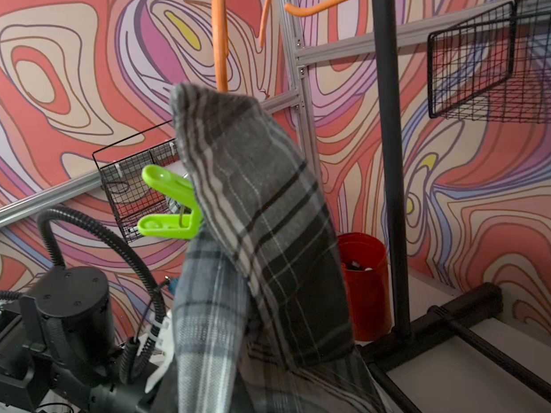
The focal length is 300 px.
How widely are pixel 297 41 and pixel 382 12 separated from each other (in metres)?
0.444

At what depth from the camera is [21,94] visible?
47.6 centimetres

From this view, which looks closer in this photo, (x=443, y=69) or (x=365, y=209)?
(x=443, y=69)

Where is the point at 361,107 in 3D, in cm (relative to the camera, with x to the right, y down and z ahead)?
(18.1, -20.7, 72.9)

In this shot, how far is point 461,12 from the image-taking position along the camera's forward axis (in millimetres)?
507

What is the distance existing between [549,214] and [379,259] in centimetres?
23.1

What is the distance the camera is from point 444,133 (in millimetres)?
618

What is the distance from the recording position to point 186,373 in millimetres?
66

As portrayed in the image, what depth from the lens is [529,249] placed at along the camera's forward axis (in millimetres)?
585

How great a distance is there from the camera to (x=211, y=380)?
0.218ft

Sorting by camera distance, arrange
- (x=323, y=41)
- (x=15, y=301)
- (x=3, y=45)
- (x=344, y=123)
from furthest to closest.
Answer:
(x=344, y=123), (x=323, y=41), (x=3, y=45), (x=15, y=301)

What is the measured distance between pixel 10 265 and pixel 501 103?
932mm

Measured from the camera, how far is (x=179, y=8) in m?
0.610

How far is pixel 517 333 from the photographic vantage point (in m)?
0.592

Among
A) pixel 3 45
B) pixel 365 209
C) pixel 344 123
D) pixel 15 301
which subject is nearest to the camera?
pixel 15 301

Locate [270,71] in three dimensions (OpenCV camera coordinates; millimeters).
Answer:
(-21, -322, 776)

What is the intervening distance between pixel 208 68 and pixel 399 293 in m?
0.572

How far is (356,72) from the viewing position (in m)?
0.701

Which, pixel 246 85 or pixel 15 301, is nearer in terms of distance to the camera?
pixel 15 301

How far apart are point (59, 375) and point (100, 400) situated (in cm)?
5.1

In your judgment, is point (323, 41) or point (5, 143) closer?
point (5, 143)

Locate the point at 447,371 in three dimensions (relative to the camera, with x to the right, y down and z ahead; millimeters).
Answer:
(256, 240, 541)

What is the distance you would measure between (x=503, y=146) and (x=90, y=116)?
28.96 inches
